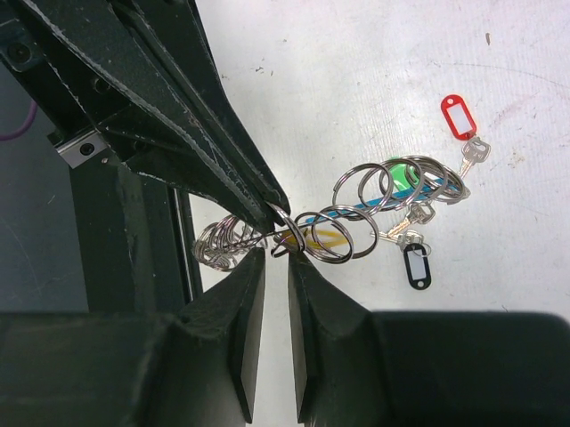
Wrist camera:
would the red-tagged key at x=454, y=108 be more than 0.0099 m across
yes
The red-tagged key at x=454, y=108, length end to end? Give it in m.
0.047 m
